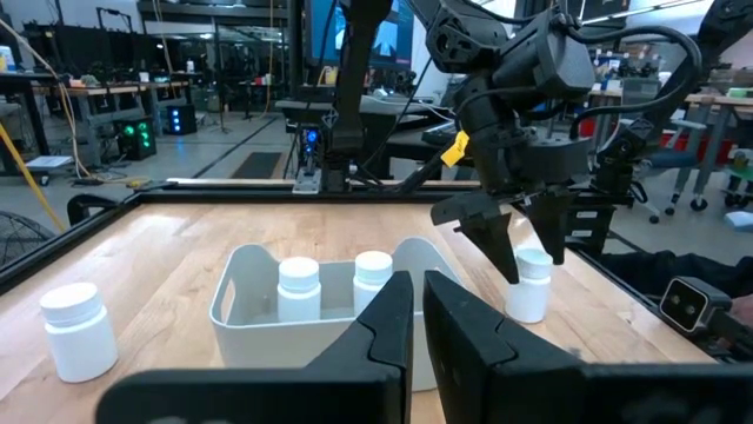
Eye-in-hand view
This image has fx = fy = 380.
left or right of the gripper, the white-capped bottle @ (372, 277)?
(a) left (b) right
Answer:
a
Before grasping, in my camera's picture, do I need to go up or down to point straight at the white bottle @ (74, 311)?
(a) up (b) down
Answer:
b
how much left or right till im lined up with the cap @ (299, 269)
(a) left 0.08 m (b) right 0.08 m
Answer:
a
How big is the sideways gap from the hand to the white bottle @ (74, 311), and which way?
(a) right 0.25 m (b) left 0.25 m
Answer:
b
How much approach distance remains between the fingertips and the white bottle @ (74, 311)?
(a) 0.15 m (b) 0.10 m
Answer:
a
